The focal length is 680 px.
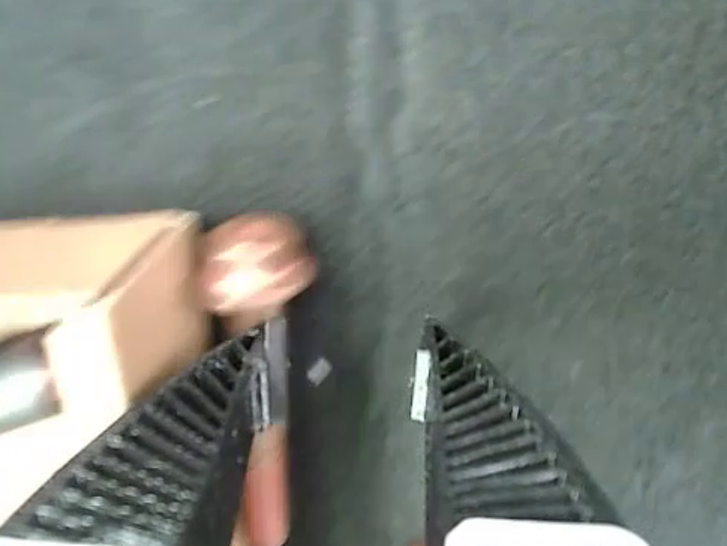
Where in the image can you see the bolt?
(257, 264)

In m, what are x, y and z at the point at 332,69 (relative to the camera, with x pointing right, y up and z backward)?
(-0.006, 0.037, -0.123)

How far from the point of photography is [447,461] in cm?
9.2

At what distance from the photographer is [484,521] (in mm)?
80

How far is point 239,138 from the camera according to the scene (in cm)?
12.9

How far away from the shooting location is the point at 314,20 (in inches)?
4.71

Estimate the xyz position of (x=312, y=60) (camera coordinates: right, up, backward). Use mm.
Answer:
(-9, 39, -122)

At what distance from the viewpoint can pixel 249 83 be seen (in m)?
0.125

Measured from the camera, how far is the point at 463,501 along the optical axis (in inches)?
3.36

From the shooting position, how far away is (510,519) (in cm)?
8.2

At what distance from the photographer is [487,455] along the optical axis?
91 millimetres
